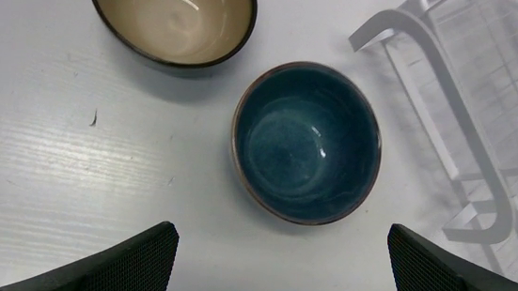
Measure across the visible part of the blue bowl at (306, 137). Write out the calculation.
Actual span ≈ 13.9 cm
Edges: (306, 62), (306, 224)
Span in pixels = 224 − 62 = 162 px
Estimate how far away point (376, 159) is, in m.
0.336
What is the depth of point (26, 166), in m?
0.282
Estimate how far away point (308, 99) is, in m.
0.354
